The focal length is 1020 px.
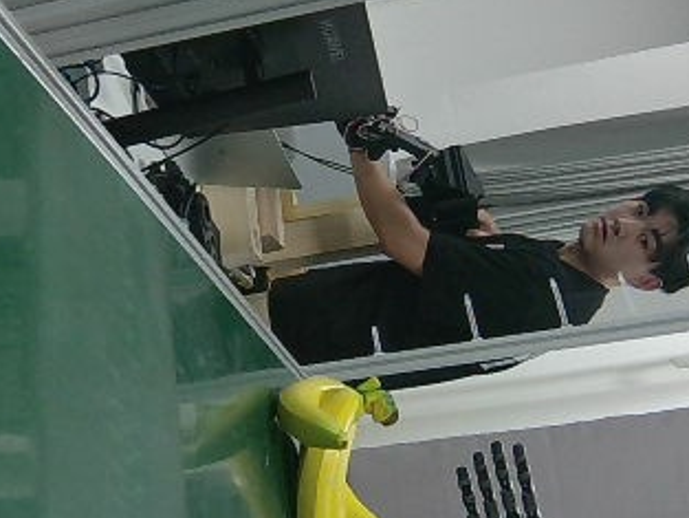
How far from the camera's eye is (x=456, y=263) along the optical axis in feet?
6.362

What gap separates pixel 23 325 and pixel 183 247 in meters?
0.322

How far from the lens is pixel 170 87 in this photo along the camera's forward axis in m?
1.352

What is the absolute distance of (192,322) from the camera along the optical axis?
0.737 m

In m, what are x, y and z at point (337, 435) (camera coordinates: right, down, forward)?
(-0.007, 0.175, 1.012)

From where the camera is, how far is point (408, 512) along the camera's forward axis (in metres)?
1.708

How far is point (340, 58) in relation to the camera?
1.354 metres

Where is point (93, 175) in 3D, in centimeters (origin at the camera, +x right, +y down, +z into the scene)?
(-14.3, -4.8, 56.8)

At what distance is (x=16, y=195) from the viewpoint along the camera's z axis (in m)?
0.452

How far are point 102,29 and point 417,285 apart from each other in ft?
4.368

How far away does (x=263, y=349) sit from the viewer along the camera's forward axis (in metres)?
0.996

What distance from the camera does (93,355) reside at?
20.34 inches

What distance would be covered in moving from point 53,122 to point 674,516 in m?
1.369

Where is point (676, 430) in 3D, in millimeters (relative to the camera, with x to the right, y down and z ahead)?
(524, 273, 1663)

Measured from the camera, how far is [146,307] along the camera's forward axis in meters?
0.629
